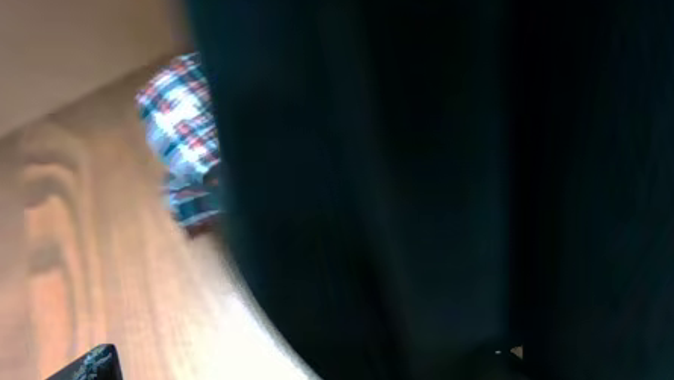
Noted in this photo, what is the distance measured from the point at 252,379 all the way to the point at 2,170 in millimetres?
532

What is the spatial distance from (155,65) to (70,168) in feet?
0.746

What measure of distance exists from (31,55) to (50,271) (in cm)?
35.6

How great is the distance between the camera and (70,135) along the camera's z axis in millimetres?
702

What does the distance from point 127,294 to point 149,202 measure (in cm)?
12.5

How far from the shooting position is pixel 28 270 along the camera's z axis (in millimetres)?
542

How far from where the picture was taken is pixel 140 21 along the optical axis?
0.741 metres

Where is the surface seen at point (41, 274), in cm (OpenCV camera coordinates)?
(-33.3, 9.6, 53.2)

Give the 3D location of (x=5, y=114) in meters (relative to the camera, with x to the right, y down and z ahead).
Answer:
(-0.512, -0.117, 0.725)

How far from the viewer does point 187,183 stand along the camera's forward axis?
49.9cm

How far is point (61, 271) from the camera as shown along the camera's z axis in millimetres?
529

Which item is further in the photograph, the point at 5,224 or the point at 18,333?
the point at 5,224

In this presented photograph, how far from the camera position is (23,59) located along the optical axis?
0.690 meters

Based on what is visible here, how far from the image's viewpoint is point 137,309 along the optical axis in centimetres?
47.6

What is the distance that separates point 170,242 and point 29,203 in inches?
9.62

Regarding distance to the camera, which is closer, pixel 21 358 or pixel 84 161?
pixel 21 358

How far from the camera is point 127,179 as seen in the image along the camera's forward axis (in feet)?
1.997

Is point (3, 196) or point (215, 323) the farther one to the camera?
point (3, 196)

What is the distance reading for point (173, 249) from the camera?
0.517 metres

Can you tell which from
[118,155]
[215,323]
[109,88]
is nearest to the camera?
[215,323]

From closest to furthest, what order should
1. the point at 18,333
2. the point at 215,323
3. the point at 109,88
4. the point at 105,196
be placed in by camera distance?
the point at 215,323 → the point at 18,333 → the point at 105,196 → the point at 109,88

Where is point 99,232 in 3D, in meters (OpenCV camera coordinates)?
(-0.278, 0.050, 0.558)

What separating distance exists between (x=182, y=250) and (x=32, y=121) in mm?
434
